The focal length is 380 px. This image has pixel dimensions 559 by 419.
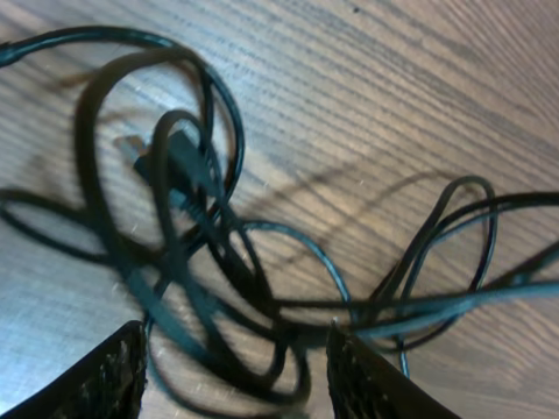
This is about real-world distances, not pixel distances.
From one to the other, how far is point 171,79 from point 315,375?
7.77 inches

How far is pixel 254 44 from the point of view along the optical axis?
0.183m

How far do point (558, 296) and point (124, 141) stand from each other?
377mm

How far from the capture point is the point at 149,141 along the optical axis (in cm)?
17.1

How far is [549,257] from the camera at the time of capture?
0.330 metres

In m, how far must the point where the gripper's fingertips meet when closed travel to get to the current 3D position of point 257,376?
0.148

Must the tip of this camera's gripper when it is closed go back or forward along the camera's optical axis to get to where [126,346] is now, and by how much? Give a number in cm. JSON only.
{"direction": "back", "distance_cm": 1.9}

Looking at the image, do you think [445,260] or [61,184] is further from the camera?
[445,260]

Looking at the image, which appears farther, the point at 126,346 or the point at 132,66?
the point at 132,66

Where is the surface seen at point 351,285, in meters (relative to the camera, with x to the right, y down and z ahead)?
(0.044, 0.048, 0.244)

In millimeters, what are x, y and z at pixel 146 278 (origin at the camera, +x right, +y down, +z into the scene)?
(-67, 35, 183)

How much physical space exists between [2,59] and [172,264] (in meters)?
0.114

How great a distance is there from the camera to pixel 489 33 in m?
0.249

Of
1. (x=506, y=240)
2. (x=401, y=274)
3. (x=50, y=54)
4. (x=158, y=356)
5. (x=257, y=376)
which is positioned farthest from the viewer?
(x=506, y=240)

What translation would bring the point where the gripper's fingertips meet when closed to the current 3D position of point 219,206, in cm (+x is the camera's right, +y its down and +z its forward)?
(-2.1, -3.5, 9.6)

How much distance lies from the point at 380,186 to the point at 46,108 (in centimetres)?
18.3

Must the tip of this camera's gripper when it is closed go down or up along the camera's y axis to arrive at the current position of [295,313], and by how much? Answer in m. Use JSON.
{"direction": "down", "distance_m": 0.029}

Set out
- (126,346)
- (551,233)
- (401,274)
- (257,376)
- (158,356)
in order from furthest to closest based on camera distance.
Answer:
1. (551,233)
2. (401,274)
3. (257,376)
4. (158,356)
5. (126,346)

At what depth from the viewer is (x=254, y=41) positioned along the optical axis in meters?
0.183

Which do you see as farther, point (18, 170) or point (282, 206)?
point (282, 206)

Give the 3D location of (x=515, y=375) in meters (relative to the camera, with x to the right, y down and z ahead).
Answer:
(0.205, 0.145, 0.349)

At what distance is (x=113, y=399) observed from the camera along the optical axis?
0.069 meters

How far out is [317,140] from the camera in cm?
21.0

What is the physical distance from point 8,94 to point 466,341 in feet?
1.111

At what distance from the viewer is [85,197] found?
0.163 m

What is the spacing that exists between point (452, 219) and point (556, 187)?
0.357ft

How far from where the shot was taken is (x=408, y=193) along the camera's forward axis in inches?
9.77
